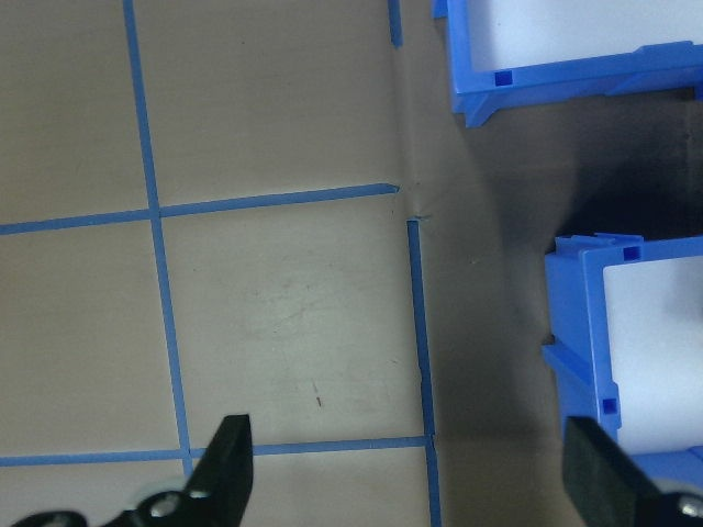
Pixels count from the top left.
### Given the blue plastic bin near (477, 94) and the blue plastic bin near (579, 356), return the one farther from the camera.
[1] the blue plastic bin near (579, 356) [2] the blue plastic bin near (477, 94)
[1]

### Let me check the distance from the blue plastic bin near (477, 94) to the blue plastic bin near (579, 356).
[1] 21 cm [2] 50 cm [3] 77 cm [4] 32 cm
[1]

